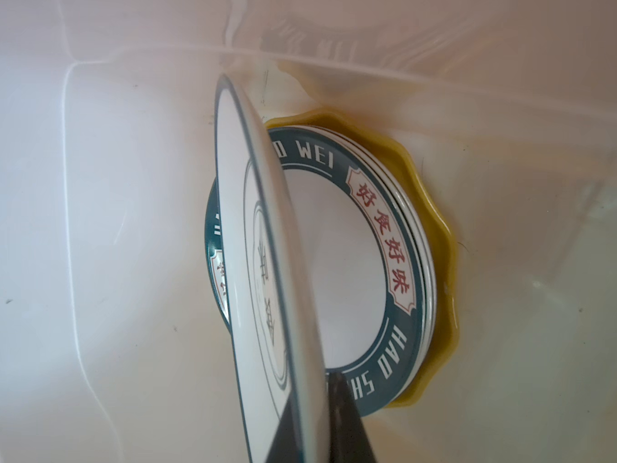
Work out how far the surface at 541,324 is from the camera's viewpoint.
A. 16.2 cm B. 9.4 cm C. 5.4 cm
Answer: A.
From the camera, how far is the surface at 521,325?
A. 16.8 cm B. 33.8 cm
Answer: A.
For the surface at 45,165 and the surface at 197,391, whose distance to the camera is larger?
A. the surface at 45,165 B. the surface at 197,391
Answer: B.
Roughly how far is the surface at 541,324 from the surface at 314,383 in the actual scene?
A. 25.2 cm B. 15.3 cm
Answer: B.
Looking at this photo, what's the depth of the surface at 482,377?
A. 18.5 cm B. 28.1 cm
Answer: A.
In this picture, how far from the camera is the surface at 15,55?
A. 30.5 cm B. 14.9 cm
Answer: B.
